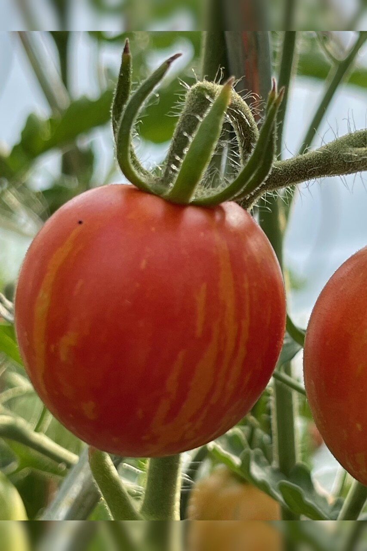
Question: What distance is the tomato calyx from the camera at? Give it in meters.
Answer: approx. 0.187 metres

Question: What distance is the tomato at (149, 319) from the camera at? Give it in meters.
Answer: approx. 0.184 metres

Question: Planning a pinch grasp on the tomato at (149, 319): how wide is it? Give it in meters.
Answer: approx. 0.056 metres

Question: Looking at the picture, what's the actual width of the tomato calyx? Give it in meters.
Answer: approx. 0.037 metres

